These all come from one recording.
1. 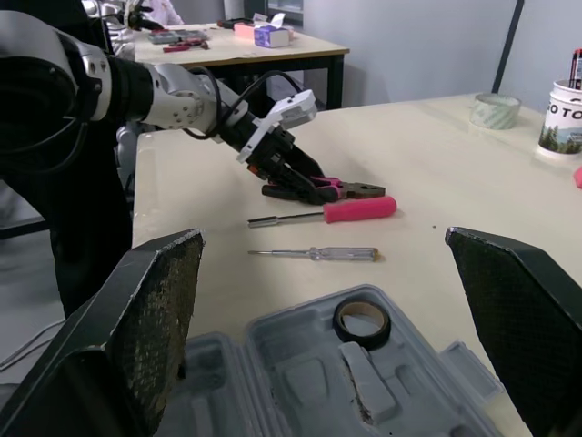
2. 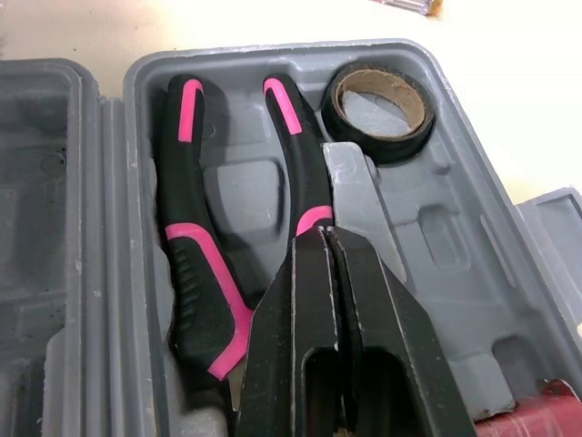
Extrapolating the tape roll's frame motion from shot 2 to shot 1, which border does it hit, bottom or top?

bottom

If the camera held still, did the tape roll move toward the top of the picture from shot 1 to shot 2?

yes

